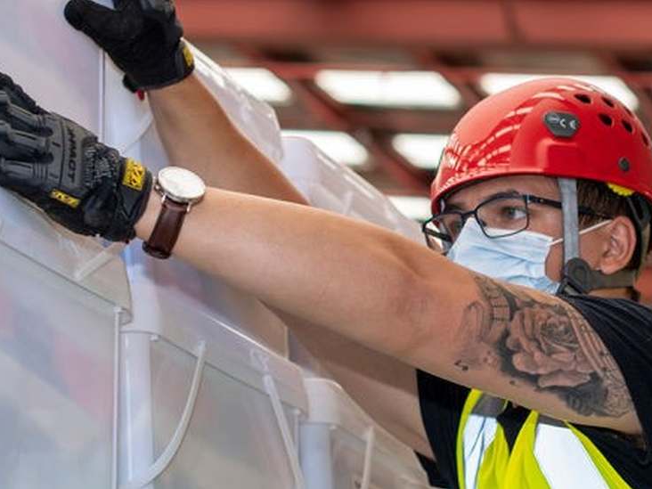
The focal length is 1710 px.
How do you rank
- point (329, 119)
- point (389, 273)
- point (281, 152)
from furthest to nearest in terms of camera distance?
point (329, 119)
point (281, 152)
point (389, 273)

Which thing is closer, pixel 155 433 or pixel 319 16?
pixel 155 433

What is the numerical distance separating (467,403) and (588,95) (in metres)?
0.68

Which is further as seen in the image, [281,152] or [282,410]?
[281,152]

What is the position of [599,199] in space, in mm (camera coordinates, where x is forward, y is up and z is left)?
(3320, 89, -532)

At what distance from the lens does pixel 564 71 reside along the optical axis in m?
10.2

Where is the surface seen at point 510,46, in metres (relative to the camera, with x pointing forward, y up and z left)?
(9.45, 1.10, -1.02)

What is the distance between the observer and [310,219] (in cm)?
252

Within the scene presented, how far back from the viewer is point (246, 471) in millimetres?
2988

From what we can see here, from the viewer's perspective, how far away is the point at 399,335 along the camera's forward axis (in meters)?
2.55

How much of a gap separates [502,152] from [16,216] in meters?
1.23

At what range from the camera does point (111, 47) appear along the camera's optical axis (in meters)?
2.80

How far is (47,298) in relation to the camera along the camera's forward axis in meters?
2.39

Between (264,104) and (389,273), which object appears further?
(264,104)

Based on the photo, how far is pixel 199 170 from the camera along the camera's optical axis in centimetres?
324

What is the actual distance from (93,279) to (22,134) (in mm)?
305

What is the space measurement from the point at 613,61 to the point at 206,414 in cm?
744

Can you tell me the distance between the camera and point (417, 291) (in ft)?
8.40

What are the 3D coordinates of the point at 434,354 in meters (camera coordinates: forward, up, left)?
(2.61, -0.17, -0.17)

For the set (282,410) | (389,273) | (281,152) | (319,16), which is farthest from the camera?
(319,16)

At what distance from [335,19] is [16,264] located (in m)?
7.42

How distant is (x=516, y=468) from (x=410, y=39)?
262 inches

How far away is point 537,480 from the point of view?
2970 millimetres
